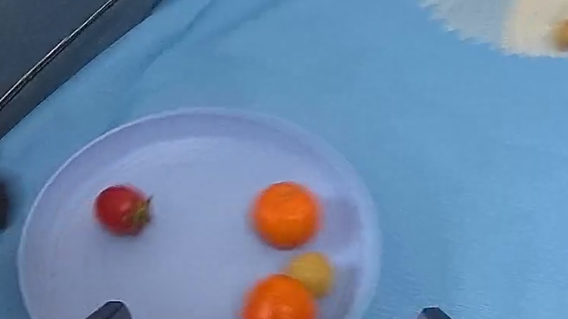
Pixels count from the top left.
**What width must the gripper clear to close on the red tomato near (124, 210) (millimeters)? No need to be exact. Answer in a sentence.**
It's about 31 millimeters across.

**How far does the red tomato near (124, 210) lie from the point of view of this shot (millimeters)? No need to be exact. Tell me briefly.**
Maybe 307 millimeters.

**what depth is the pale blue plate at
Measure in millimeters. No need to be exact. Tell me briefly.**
Looks like 306 millimeters.

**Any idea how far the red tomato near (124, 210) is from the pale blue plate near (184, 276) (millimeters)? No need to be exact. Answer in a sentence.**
The distance is about 49 millimeters.

